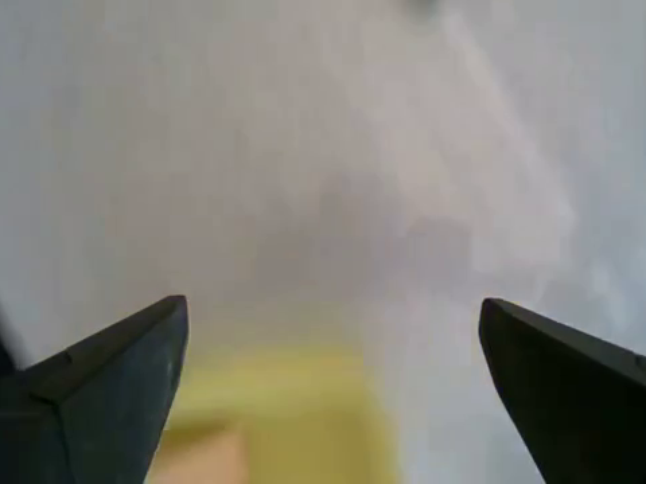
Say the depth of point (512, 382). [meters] ~0.098 m
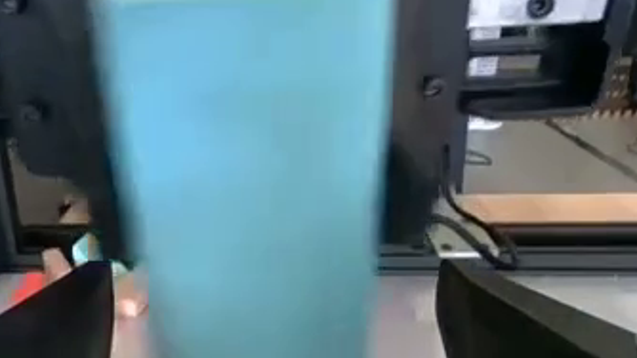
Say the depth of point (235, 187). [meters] ~0.071 m
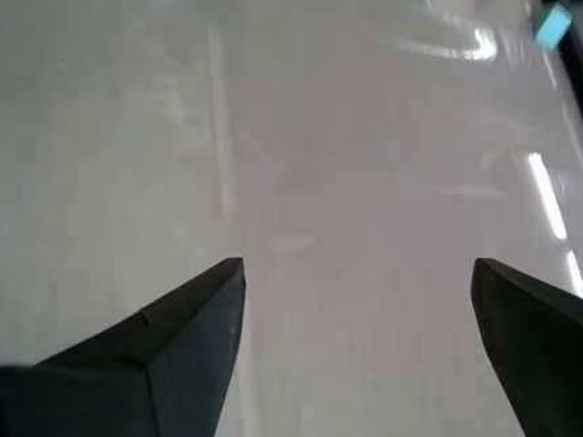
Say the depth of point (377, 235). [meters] ~0.298 m
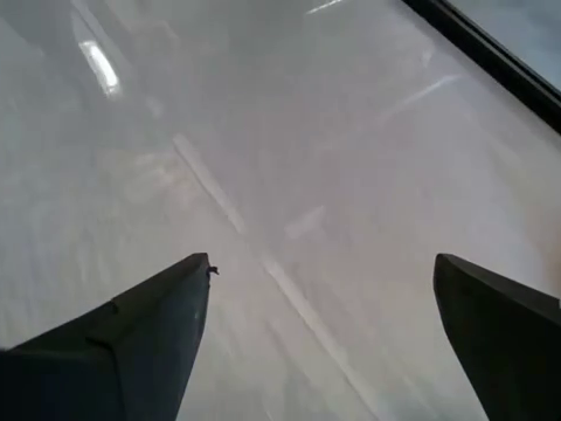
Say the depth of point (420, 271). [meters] ~0.280 m
